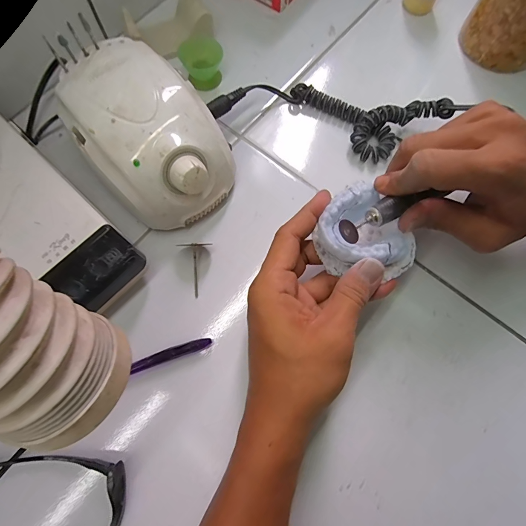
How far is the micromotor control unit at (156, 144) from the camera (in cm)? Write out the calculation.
Endpoints: (85, 50), (208, 214)
Physical size ≈ 17.8 cm
Size in the image = √((208 - 85)² + (214 - 50)²) = 205 px
Focal length ≈ 320 px
Depth = focal length × physical size / size in the image = 320 × 17.8 / 205 = 27.8 cm
